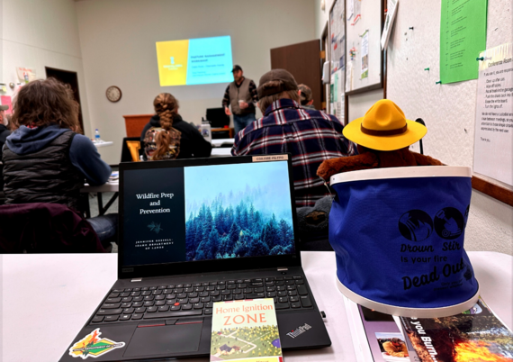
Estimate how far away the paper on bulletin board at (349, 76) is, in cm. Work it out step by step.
Edge pixels: (350, 60), (348, 91)
True span ≈ 22.5 cm
Span in the image = √((350 − 348)² + (91 − 60)²) = 31 px
Focal length ≈ 330 px
Depth = focal length × true span ÷ span in the image = 330 × 22.5 ÷ 31 = 239.5 cm
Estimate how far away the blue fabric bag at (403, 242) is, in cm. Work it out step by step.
Edge pixels: (403, 167), (403, 316)
True span ≈ 22.6 cm
Span in the image = 316 − 167 = 149 px
Depth = focal length × true span ÷ span in the image = 330 × 22.6 ÷ 149 = 50.1 cm
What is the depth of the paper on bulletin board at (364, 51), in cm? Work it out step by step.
Edge pixels: (364, 31), (364, 78)
True span ≈ 26.5 cm
Span in the image = 78 − 31 = 47 px
Depth = focal length × true span ÷ span in the image = 330 × 26.5 ÷ 47 = 186.1 cm
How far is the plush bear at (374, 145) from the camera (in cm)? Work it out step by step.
Edge pixels: (320, 177), (436, 159)
True span ≈ 21.9 cm
Span in the image = √((436 − 320)² + (177 − 159)²) = 117 px
Depth = focal length × true span ÷ span in the image = 330 × 21.9 ÷ 117 = 61.8 cm
